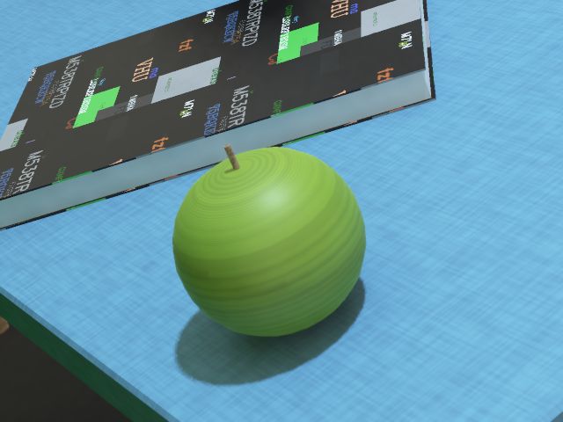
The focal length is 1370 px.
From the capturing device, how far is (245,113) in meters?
0.667

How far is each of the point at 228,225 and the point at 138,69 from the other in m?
0.295

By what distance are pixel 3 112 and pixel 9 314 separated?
210mm

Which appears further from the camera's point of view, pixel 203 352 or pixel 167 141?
pixel 167 141

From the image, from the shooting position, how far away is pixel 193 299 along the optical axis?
0.515 m

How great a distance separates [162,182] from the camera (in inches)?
26.69

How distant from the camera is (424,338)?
49.6 cm

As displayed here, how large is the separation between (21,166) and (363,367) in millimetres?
284

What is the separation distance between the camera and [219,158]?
0.671 m

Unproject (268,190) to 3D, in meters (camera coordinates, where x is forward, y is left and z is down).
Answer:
(0.494, 0.005, -0.007)

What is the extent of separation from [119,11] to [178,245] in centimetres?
43.5

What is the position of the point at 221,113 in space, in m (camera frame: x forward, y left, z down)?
(0.677, 0.030, -0.048)

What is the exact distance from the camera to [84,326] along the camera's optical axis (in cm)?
58.9

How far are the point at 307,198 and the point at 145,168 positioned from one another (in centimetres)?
19.8

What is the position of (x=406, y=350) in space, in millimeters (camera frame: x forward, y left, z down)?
(493, -45, 50)

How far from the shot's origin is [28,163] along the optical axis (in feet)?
2.334

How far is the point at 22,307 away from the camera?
2.053ft

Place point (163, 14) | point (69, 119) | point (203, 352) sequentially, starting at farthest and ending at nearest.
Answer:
1. point (163, 14)
2. point (69, 119)
3. point (203, 352)

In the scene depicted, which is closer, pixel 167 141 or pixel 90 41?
pixel 167 141

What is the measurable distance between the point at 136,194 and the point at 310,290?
0.665 ft

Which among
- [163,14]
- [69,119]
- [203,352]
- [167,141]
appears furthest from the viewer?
[163,14]

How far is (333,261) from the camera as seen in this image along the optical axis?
0.496 metres

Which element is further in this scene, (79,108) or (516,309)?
(79,108)
